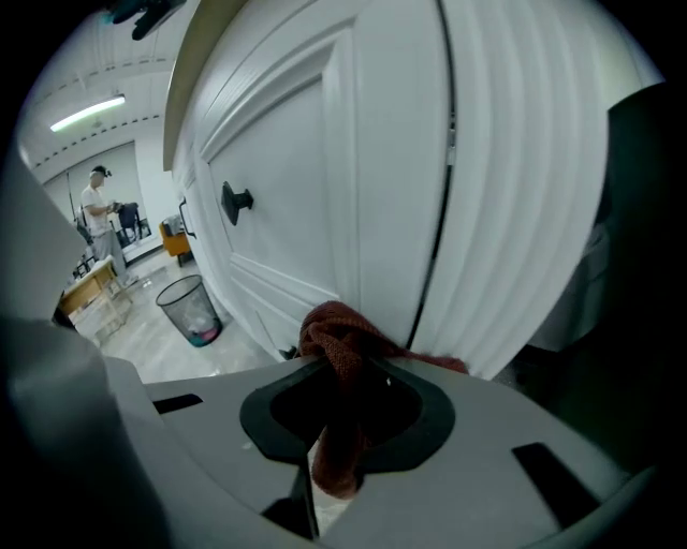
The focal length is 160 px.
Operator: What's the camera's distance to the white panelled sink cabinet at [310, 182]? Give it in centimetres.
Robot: 7.8 centimetres.
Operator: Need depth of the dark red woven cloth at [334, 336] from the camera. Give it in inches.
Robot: 3.9 inches.
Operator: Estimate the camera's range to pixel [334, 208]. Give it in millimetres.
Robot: 75 millimetres.
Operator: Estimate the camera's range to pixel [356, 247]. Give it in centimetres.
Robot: 7.7 centimetres.
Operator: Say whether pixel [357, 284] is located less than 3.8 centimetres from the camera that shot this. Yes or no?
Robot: No.
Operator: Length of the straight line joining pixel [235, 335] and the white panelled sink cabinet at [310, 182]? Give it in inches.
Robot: 31.7 inches.
